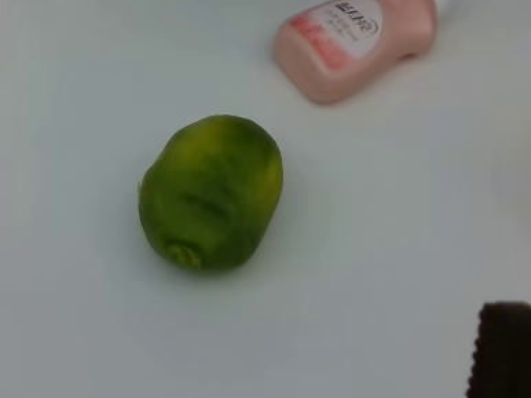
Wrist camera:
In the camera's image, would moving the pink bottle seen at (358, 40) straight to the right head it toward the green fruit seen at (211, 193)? no
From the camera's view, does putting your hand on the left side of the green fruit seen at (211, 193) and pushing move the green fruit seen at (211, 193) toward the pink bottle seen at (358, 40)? yes
